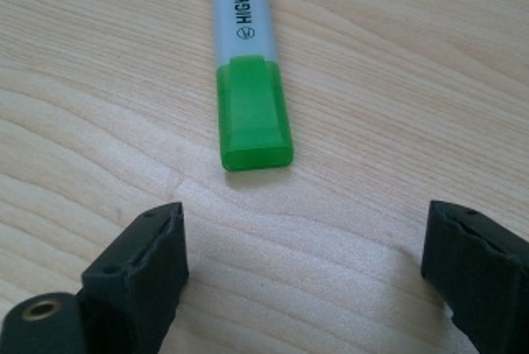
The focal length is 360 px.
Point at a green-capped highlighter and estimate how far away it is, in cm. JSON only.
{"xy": [253, 119], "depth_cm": 12.0}
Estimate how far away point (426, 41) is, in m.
0.16
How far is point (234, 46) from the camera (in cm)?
13.6
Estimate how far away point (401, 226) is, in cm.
11.7
